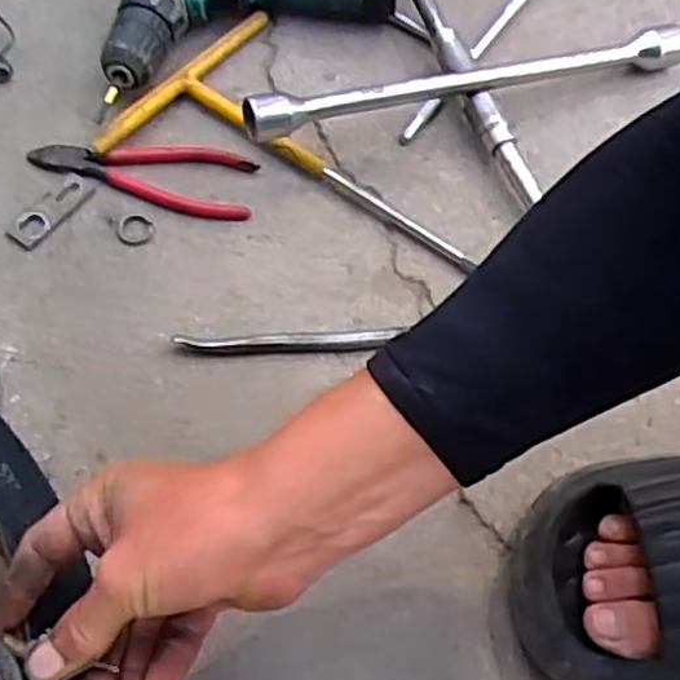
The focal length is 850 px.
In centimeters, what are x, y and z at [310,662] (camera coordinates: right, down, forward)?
(-1.5, 16.8, 44.2)

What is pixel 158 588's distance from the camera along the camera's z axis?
318 mm

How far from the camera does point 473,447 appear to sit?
0.325 meters

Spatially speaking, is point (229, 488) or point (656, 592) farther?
point (656, 592)

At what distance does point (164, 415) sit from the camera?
0.499 metres

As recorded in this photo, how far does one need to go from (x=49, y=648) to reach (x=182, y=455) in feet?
0.542

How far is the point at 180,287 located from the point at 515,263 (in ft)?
0.899

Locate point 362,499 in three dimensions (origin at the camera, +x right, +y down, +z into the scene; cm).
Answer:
(0.9, 6.1, 32.3)

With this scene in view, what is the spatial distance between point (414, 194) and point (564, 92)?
14.9cm

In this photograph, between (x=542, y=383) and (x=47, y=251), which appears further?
(x=47, y=251)

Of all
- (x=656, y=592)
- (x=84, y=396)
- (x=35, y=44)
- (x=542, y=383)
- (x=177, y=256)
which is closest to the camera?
(x=542, y=383)

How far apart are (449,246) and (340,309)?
3.39 inches

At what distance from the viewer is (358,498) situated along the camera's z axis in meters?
0.322

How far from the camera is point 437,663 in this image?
44.9 cm

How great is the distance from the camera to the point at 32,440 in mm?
488

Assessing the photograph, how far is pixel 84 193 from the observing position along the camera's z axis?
559mm

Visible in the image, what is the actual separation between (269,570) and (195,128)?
36.6 cm

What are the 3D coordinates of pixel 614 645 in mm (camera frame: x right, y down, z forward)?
(139, 155, 430)

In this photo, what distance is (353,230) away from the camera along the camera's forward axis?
0.568 metres

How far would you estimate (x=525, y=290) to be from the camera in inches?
12.40

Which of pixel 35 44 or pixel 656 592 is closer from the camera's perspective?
pixel 656 592

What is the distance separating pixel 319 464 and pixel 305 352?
0.211 m

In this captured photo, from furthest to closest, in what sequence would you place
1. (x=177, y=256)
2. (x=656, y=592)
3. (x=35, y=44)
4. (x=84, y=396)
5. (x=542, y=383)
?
(x=35, y=44) → (x=177, y=256) → (x=84, y=396) → (x=656, y=592) → (x=542, y=383)
